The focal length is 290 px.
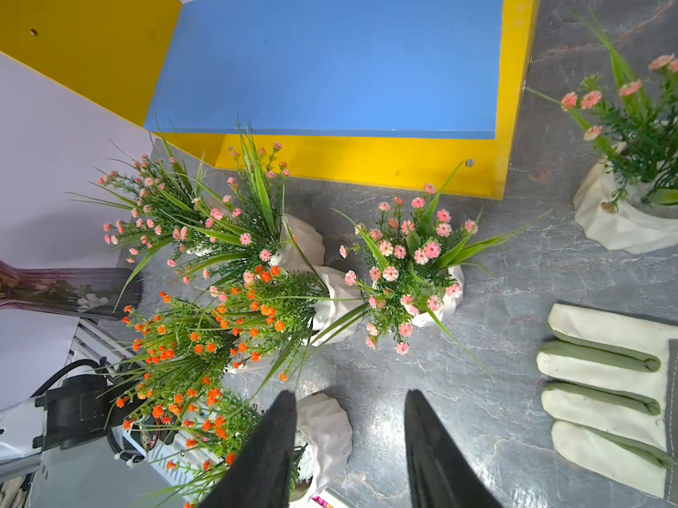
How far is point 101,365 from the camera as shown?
60.6 centimetres

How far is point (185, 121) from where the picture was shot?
38.3 centimetres

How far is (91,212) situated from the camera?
0.640 meters

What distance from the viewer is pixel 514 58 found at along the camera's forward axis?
0.493 feet

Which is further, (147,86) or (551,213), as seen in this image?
(147,86)

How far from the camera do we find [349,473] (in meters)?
0.354

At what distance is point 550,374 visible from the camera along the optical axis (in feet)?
0.889

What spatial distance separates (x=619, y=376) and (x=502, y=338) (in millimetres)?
93

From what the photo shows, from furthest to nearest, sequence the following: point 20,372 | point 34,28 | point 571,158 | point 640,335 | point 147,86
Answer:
point 20,372 > point 147,86 > point 34,28 > point 571,158 > point 640,335

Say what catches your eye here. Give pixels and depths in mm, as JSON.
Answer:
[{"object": "glove", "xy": [607, 396], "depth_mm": 251}]

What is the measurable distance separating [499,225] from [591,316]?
117mm

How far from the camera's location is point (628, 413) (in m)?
0.242

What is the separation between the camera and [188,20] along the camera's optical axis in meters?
0.423

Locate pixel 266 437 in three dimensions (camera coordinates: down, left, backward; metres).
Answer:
(0.044, 0.018, -0.075)

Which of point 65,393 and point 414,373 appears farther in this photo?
point 65,393

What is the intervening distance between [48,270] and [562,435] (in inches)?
29.86

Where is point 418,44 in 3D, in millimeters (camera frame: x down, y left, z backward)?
(-169, -70, -241)

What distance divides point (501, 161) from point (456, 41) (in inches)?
3.92
